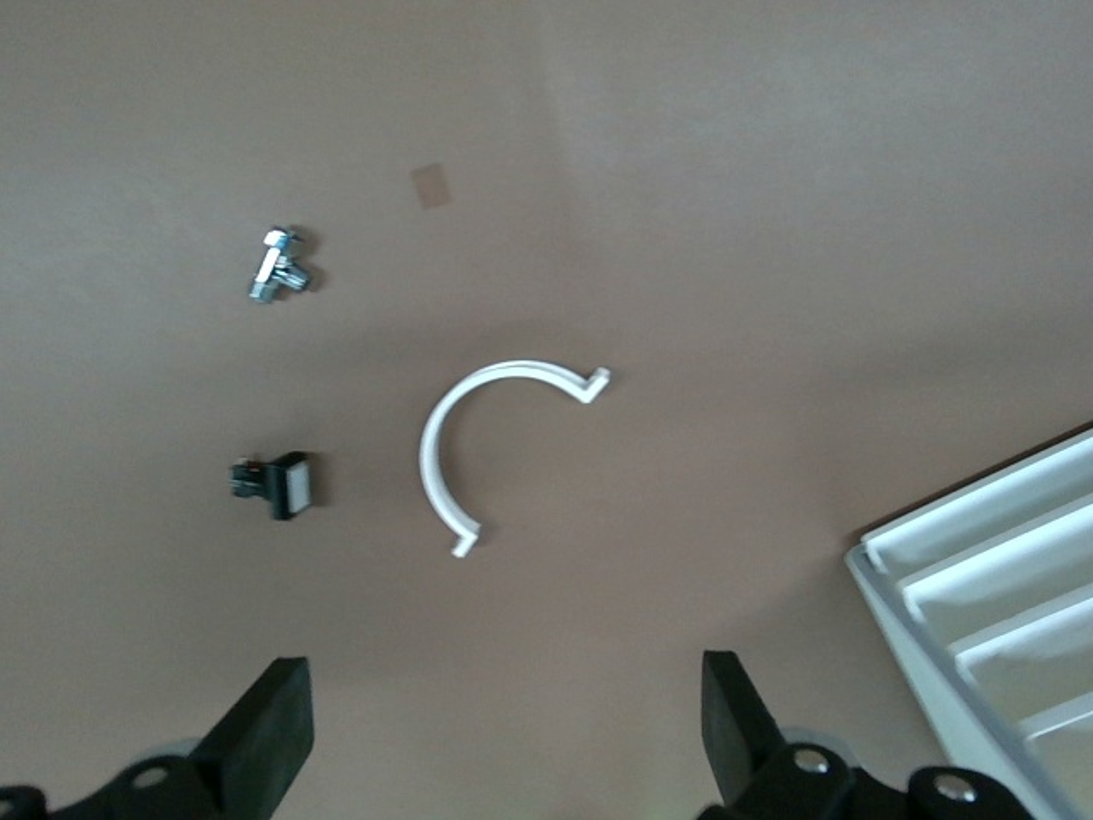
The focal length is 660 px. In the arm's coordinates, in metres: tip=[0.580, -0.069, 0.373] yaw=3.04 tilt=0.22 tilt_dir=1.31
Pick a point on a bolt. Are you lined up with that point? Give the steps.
Bolt: at (277, 265)
Spot straight below the gripper: (555, 352)
Offset right in the image ≈ -0.208 m
Offset up in the image ≈ 0.071 m
Image right, in the arm's axes = (cos(yaw), sin(yaw)) = (cos(3.04), sin(3.04)) = (-0.995, 0.101)
Image up, in the arm's axes = (-sin(yaw), cos(yaw)) = (-0.101, -0.995)
Move = offset right · image right + offset up · image up = -0.208 · (-0.995, 0.101) + 0.071 · (-0.101, -0.995) = (0.200, -0.092) m
Target = tip + move = (0.580, -0.069) + (0.200, -0.092) = (0.780, -0.161) m
Length of the move = √(0.200² + (-0.092)²) = 0.220 m
Lined up (within 0.02 m)? 0.220 ≥ 0.02, so no
